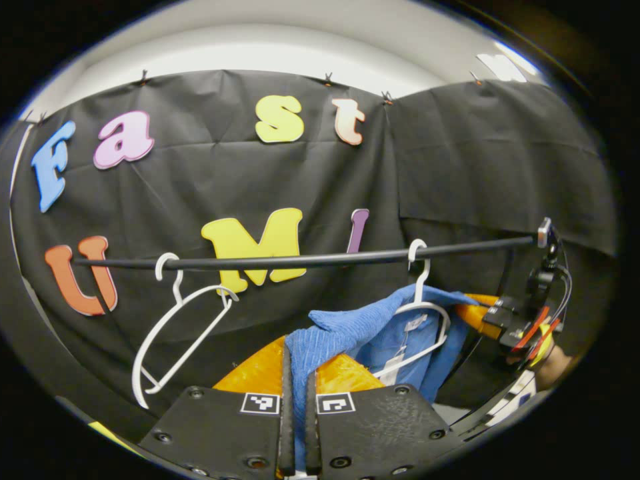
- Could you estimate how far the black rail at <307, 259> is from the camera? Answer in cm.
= 24.9
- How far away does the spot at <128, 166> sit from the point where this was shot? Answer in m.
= 0.391
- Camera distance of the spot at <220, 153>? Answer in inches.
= 21.7
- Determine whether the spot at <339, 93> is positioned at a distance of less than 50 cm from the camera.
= No
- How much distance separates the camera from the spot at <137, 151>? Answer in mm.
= 395
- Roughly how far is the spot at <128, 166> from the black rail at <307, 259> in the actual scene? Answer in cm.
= 61.5
